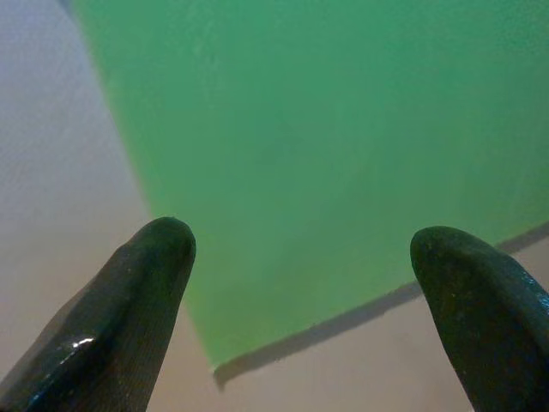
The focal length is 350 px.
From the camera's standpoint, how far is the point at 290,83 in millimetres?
172

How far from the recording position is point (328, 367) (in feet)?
1.122

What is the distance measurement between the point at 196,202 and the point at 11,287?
0.340 feet

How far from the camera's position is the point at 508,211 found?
29.9 centimetres

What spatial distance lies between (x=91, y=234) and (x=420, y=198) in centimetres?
20.9

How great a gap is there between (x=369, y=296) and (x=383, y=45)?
0.187m

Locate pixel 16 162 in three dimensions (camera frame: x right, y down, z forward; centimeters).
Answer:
(-11.4, -2.0, 15.1)

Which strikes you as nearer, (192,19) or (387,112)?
(192,19)

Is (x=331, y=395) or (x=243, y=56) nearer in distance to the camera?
(x=243, y=56)

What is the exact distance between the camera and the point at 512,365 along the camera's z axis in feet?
0.205

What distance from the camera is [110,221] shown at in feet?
0.585

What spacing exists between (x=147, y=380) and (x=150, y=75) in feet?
0.403

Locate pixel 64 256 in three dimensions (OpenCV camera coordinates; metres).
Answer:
(-0.110, 0.025, 0.179)

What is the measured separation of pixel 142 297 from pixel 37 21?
126 mm

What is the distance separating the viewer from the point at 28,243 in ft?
0.556

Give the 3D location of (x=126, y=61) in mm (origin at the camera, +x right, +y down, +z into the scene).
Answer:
(-63, -61, 144)

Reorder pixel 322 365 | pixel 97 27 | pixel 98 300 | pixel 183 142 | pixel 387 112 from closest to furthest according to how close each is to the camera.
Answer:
pixel 98 300, pixel 97 27, pixel 183 142, pixel 387 112, pixel 322 365

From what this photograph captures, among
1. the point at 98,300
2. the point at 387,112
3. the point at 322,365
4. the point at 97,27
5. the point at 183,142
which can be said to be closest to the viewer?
the point at 98,300

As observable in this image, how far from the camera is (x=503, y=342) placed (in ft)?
0.209

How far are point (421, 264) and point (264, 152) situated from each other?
111mm

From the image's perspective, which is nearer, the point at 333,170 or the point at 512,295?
the point at 512,295

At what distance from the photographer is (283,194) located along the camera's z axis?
0.202 metres

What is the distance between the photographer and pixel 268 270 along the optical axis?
226mm
